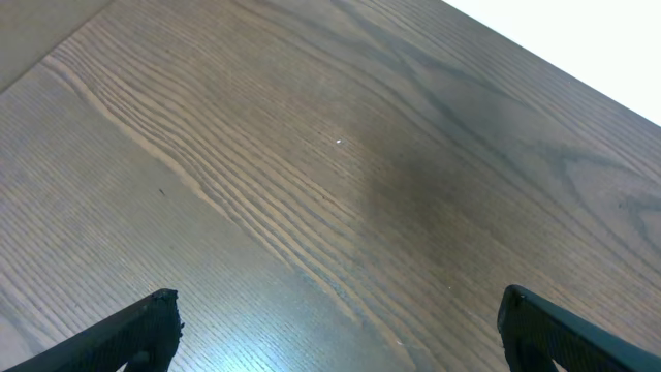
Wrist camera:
Report the depth value at the spot at (433, 191). No need to be exact.

335 mm.

How far away does the spot at (161, 167) sit from the point where this was shot? No need to be exact.

341 mm.

From the camera, how far is the spot at (347, 49)? No need to be exact.

381 mm.

